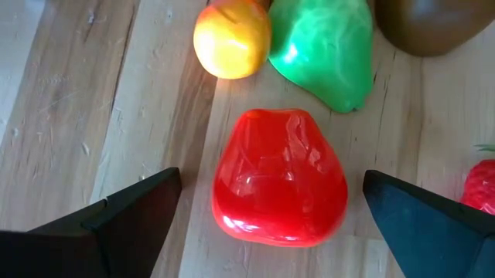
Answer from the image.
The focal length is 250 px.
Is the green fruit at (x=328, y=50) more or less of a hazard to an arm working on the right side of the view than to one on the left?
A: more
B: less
A
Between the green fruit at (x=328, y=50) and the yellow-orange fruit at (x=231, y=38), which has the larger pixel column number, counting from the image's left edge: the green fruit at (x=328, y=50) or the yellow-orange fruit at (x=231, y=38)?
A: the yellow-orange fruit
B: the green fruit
B
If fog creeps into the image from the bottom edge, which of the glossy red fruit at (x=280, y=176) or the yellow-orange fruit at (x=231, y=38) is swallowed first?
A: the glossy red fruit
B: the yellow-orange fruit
A
